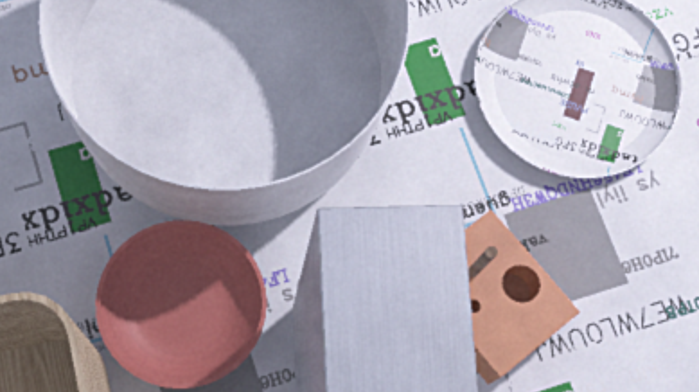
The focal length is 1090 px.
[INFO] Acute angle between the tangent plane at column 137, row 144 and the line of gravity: 90°
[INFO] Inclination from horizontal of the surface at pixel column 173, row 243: 42°
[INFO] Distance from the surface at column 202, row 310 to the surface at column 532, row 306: 8.5 inches
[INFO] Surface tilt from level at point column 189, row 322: 0°
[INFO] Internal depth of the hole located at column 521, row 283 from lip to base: 1.1 inches
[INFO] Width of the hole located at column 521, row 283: 1.0 inches
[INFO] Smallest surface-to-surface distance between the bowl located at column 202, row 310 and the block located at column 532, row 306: 3.7 inches
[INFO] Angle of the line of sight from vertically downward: 18°
